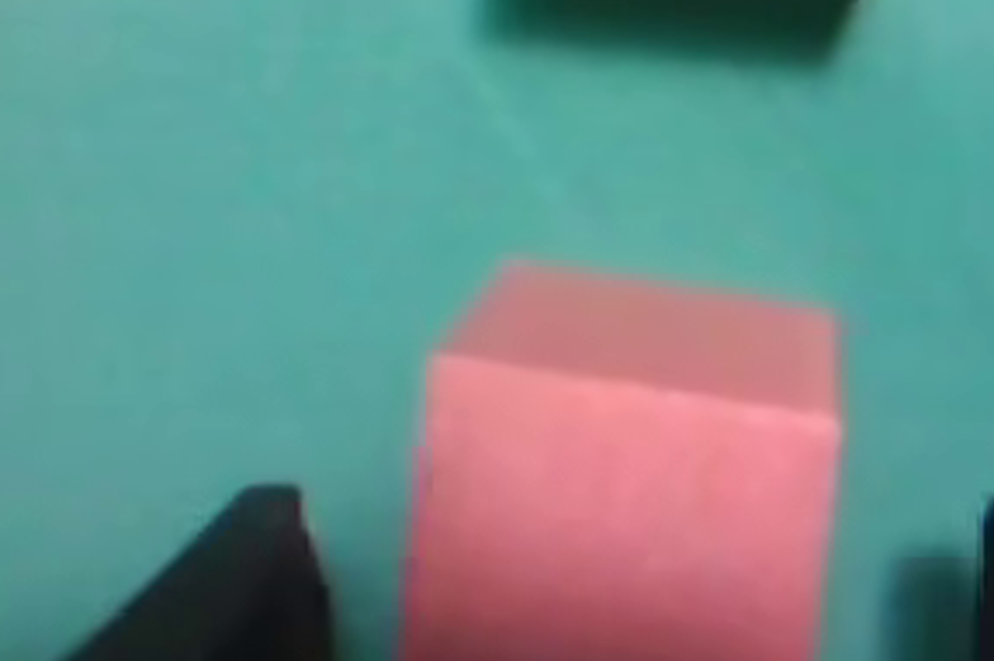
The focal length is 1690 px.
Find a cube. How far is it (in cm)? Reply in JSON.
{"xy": [628, 462], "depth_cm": 12.0}
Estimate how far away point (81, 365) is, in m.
0.155
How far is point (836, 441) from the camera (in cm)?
11.9
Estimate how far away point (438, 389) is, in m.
0.122
